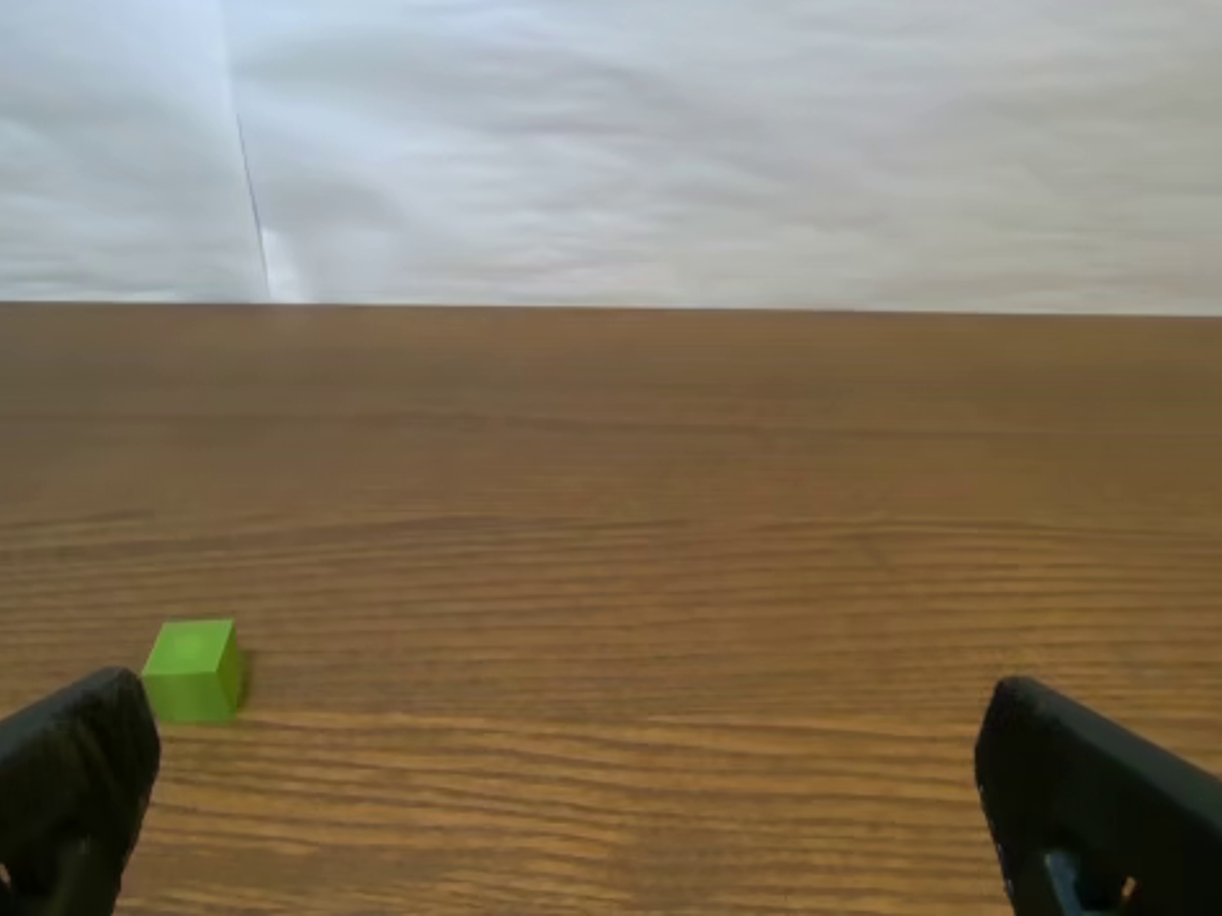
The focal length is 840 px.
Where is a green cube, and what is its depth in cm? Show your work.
Location: (194, 670)
Edge pixels: (190, 620), (195, 723)
Size in pixels = √((195 - 190)² + (723 - 620)²) = 103 px
Actual size ≈ 3.7 cm
Depth = focal length · actual size / size in pixels = 840 · 3.7 / 103 = 30.2 cm
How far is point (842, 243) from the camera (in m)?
0.603
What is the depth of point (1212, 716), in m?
0.313
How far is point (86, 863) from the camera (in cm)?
8.7
